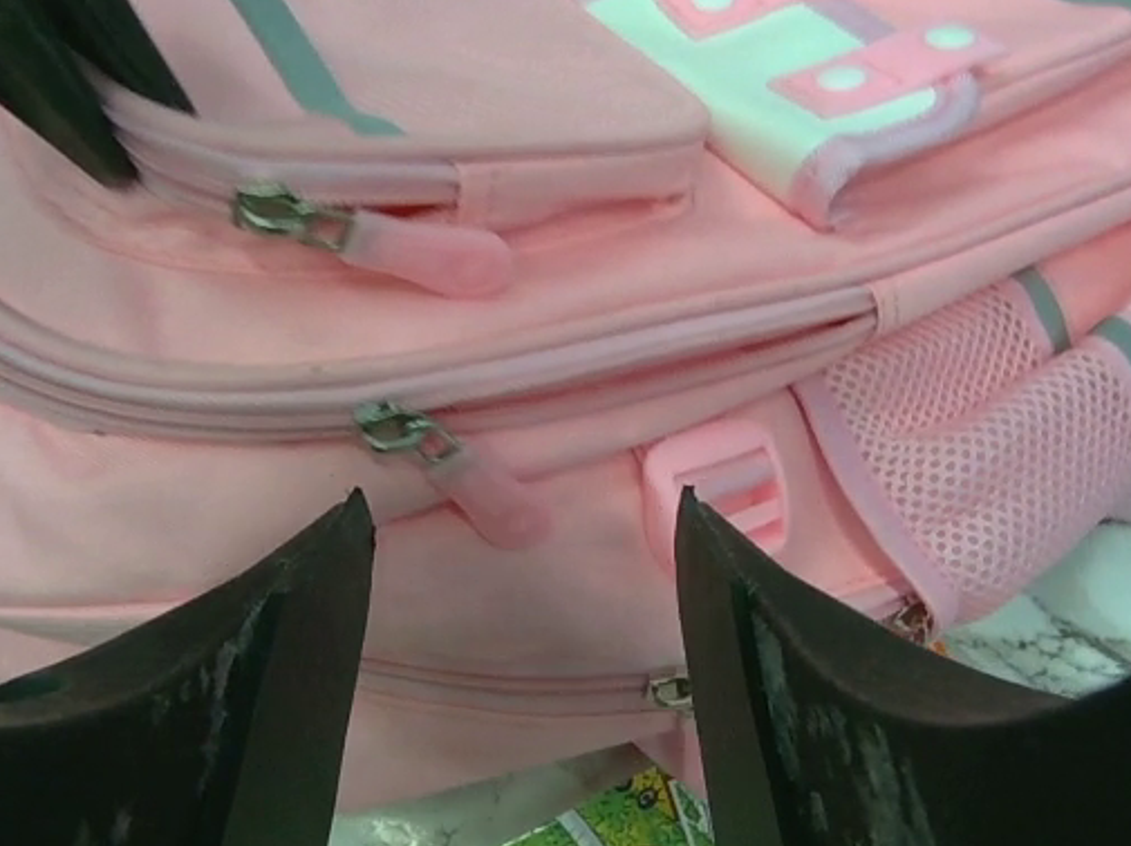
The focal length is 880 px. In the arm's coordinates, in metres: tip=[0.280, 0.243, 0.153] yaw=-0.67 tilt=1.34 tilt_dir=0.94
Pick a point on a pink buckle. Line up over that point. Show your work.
Pink buckle: at (901, 63)
Spot straight below the gripper: (561, 586)
Gap right in the picture ~ 0.090 m
Gap up in the picture ~ 0.126 m
Picture right, in the arm's axes = (cos(yaw), sin(yaw)) = (cos(-0.67), sin(-0.67)) = (0.784, -0.621)
Picture up, in the arm's axes = (-sin(yaw), cos(yaw)) = (0.621, 0.784)
Move = gap right * picture right + gap up * picture up = 0.090 * (0.784, -0.621) + 0.126 * (0.621, 0.784) = (0.149, 0.043) m
Target = tip + move = (0.280, 0.243) + (0.149, 0.043) = (0.429, 0.286) m
Length of the move = sqrt(0.149**2 + 0.043**2) = 0.155 m
Lined up to begin with (within 0.02 m)? 0.155 >= 0.02, so no
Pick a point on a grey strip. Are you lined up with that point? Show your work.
Grey strip: at (1120, 332)
Spot straight below the gripper: (561, 586)
Gap right in the picture ~ 0.139 m
Gap up in the picture ~ 0.067 m
Picture right, in the arm's axes = (cos(yaw), sin(yaw)) = (cos(-0.67), sin(-0.67)) = (0.784, -0.621)
Picture up, in the arm's axes = (-sin(yaw), cos(yaw)) = (0.621, 0.784)
Move = gap right * picture right + gap up * picture up = 0.139 * (0.784, -0.621) + 0.067 * (0.621, 0.784) = (0.151, -0.034) m
Target = tip + move = (0.280, 0.243) + (0.151, -0.034) = (0.431, 0.209) m
Length of the move = sqrt(0.151**2 + (-0.034)**2) = 0.155 m
Lined up (within 0.02 m)? 0.155 >= 0.02, so no
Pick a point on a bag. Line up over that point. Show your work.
Bag: at (823, 198)
Spot straight below the gripper: (561, 586)
Gap right in the picture ~ 0.063 m
Gap up in the picture ~ 0.081 m
Picture right, in the arm's axes = (cos(yaw), sin(yaw)) = (cos(-0.67), sin(-0.67)) = (0.784, -0.621)
Picture up, in the arm's axes = (-sin(yaw), cos(yaw)) = (0.621, 0.784)
Move = gap right * picture right + gap up * picture up = 0.063 * (0.784, -0.621) + 0.081 * (0.621, 0.784) = (0.100, 0.024) m
Target = tip + move = (0.280, 0.243) + (0.100, 0.024) = (0.380, 0.267) m
Length of the move = sqrt(0.100**2 + 0.024**2) = 0.103 m
Lined up to begin with (within 0.02 m)? 0.103 >= 0.02, so no
